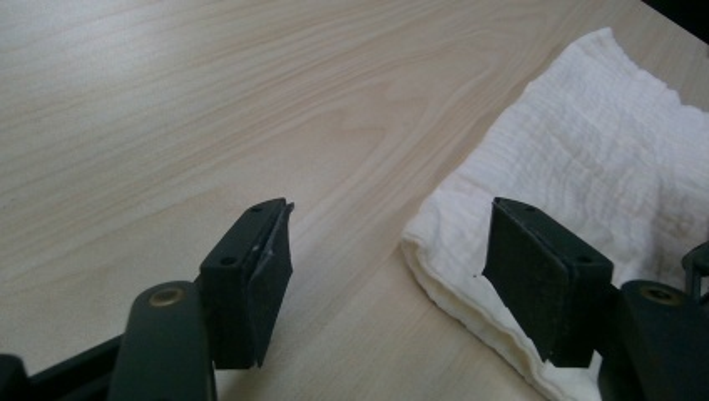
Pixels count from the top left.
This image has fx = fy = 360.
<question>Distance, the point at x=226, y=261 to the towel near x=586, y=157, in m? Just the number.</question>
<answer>0.235</answer>
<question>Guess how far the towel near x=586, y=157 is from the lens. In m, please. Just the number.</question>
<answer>0.227</answer>
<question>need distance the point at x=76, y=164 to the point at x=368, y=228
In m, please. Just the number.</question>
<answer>0.115</answer>
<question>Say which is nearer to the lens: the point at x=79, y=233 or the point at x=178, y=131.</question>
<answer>point at x=79, y=233</answer>
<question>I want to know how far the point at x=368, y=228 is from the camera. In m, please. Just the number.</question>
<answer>0.156</answer>
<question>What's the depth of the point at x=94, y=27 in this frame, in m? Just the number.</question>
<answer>0.170</answer>
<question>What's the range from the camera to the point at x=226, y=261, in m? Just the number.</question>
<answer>0.070</answer>
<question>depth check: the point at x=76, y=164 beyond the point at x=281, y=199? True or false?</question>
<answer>True.</answer>
